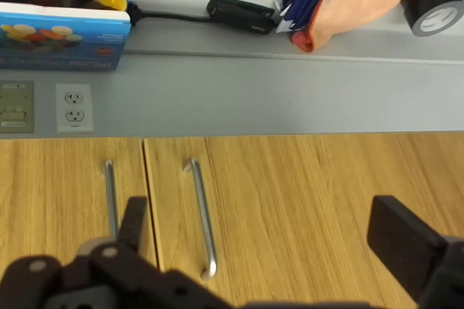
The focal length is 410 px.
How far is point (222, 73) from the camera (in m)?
0.932
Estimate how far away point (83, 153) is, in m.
0.377
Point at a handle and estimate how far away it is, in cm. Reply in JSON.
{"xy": [193, 163], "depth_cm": 37.1}
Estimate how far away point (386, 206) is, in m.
0.147
